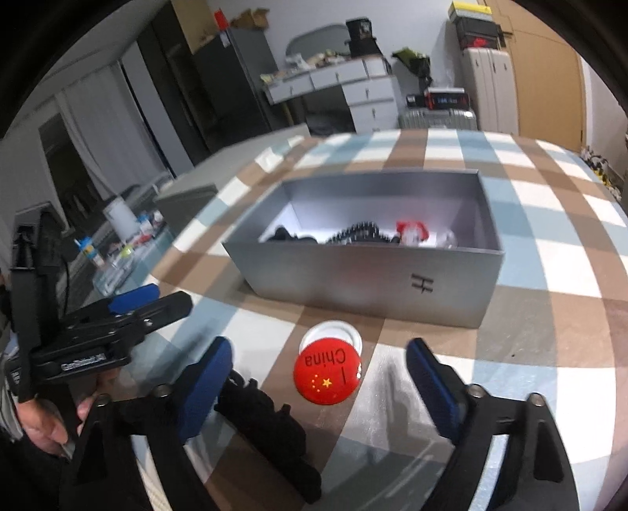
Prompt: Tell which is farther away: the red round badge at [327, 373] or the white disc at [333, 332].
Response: the white disc

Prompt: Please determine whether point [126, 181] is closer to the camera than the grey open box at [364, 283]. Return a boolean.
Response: false

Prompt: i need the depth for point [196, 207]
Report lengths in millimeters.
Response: roughly 502 mm

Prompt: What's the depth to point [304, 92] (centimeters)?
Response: roughly 138.9 cm

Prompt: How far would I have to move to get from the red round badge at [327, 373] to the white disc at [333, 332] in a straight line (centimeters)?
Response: roughly 3.2 cm

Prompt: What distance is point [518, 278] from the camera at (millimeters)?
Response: roughly 140 mm

